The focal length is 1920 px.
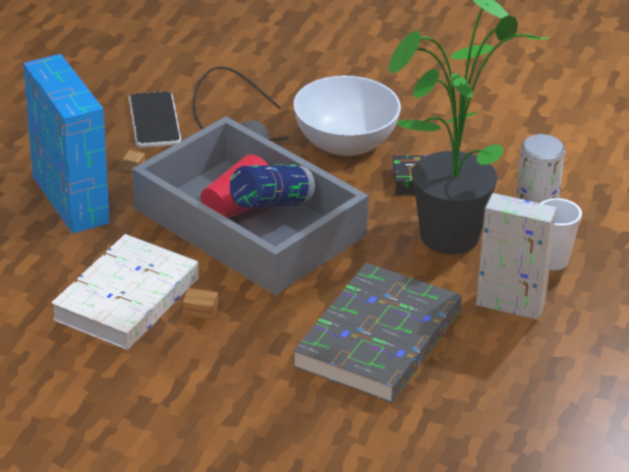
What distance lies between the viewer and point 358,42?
334.3cm

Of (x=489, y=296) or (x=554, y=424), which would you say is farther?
(x=489, y=296)

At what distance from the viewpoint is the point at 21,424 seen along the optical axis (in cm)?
255.9

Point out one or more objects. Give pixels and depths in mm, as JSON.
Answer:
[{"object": "bowl", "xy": [346, 114], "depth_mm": 3136}, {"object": "can", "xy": [540, 168], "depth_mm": 2878}]

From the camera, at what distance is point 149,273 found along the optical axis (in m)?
2.770

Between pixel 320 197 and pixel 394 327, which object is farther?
pixel 320 197

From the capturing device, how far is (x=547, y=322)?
108.36 inches

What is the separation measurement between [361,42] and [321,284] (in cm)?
67.6

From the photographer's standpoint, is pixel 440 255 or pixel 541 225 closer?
pixel 541 225

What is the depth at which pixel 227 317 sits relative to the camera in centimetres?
274.5

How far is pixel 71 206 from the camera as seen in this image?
9.388 ft

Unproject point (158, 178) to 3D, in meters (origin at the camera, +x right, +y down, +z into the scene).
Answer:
(-0.234, -0.086, 2.882)

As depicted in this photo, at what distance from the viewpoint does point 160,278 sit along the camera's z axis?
9.059 ft

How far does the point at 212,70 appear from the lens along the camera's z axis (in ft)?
10.691

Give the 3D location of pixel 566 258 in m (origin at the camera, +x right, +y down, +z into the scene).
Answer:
(0.373, 0.033, 2.839)

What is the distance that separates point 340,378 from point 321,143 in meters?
0.516

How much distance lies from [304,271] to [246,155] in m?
0.232

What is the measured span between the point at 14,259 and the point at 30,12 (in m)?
0.708
